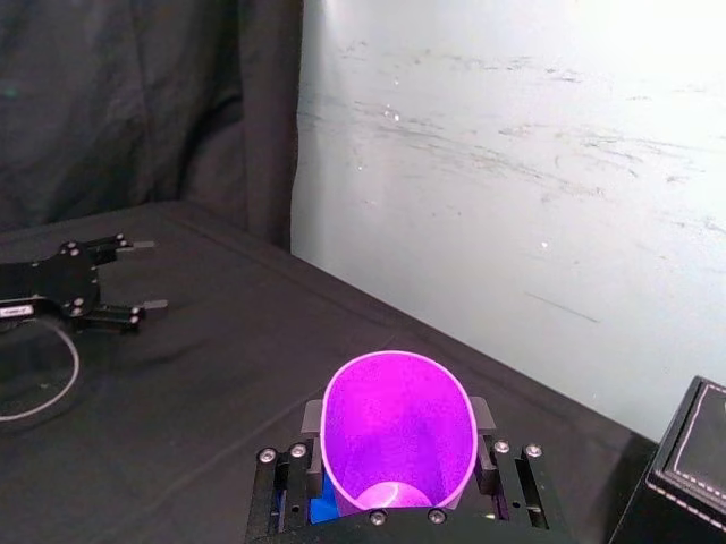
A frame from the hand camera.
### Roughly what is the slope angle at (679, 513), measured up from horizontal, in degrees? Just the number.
89

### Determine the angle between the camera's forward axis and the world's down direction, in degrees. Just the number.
62

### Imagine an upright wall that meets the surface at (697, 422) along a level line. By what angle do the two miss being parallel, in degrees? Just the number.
90

